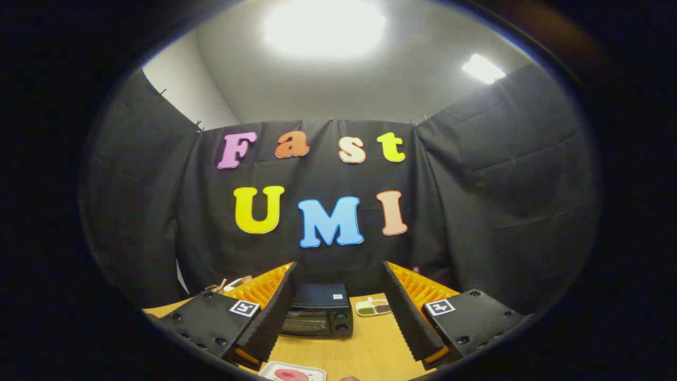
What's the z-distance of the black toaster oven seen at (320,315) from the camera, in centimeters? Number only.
35.4
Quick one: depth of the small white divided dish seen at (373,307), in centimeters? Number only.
62.2
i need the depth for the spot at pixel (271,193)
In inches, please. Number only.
37.2
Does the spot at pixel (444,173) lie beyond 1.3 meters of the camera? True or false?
False.
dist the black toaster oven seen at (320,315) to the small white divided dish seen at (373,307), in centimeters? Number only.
40.7
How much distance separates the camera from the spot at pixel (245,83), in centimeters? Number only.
162.0
